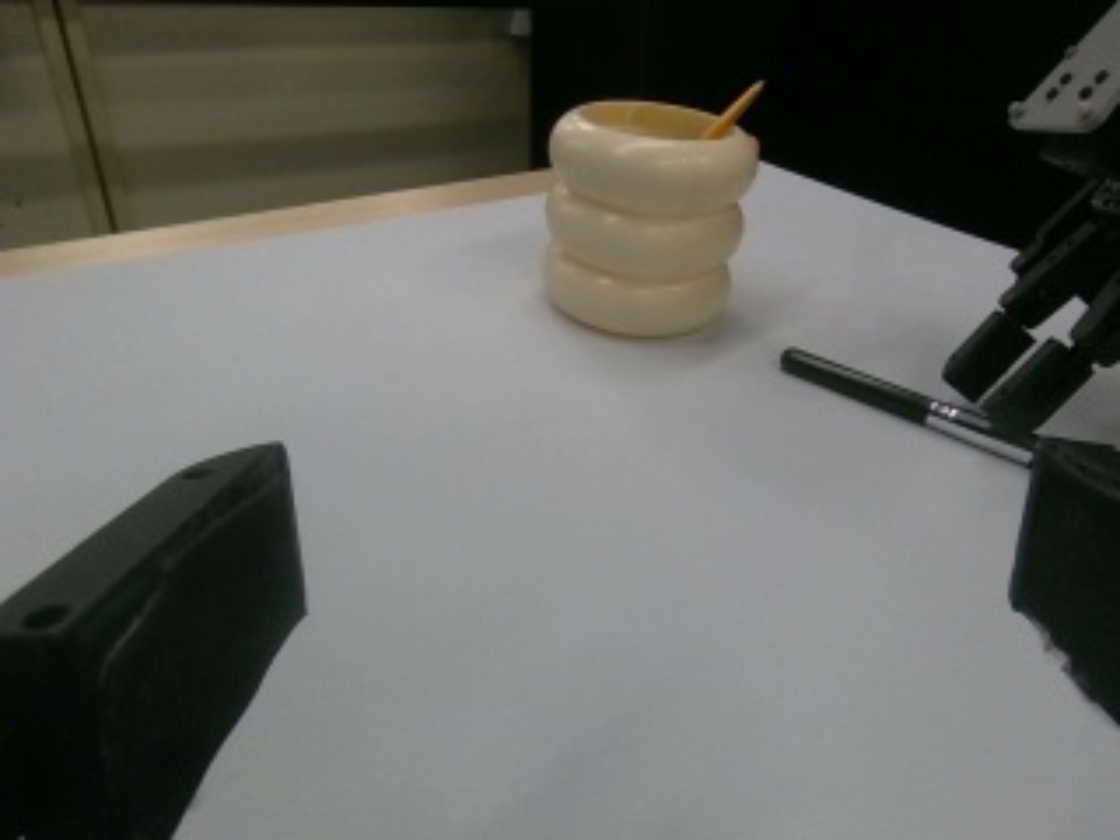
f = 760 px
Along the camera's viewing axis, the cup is 0.36 metres out.
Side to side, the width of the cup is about 0.10 metres.
